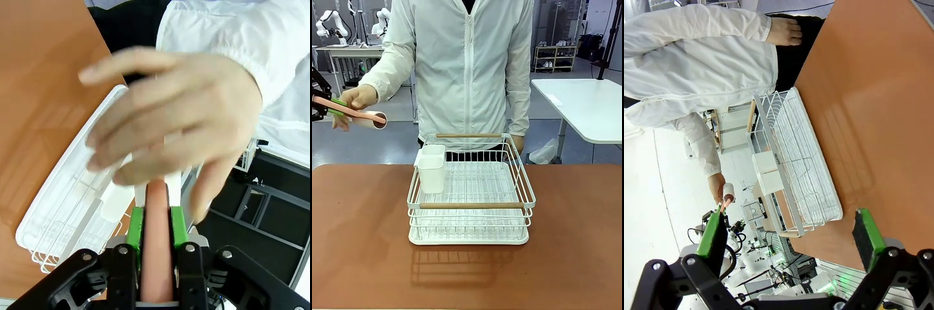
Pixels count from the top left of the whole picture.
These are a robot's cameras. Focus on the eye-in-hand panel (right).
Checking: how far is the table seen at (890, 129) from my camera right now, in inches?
around 15.3in

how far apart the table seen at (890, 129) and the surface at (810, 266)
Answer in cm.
around 220.5cm

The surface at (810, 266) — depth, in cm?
around 222.7cm

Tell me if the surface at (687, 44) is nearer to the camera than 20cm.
no

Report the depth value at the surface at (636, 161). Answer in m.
around 4.471m

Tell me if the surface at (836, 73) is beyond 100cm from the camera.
no

